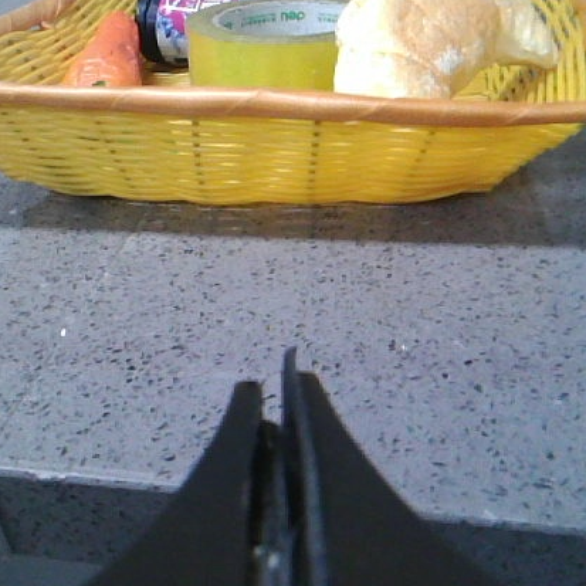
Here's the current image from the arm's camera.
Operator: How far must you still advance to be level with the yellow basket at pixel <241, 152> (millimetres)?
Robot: To be level with the yellow basket at pixel <241, 152>, the gripper must still advance 176 millimetres.
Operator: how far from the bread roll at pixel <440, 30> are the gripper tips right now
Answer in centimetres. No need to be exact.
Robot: The distance from the fingertips to the bread roll at pixel <440, 30> is 21 centimetres.
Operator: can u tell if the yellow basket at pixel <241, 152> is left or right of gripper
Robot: With respect to the fingers, the yellow basket at pixel <241, 152> is located on the left.
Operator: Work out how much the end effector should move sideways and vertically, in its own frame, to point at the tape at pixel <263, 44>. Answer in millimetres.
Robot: Aligning the claw with the tape at pixel <263, 44> in the gripper frame takes 6 millimetres to the left and 42 millimetres up.
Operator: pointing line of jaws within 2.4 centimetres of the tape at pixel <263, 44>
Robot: nope
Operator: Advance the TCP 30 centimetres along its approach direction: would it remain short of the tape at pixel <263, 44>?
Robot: nope
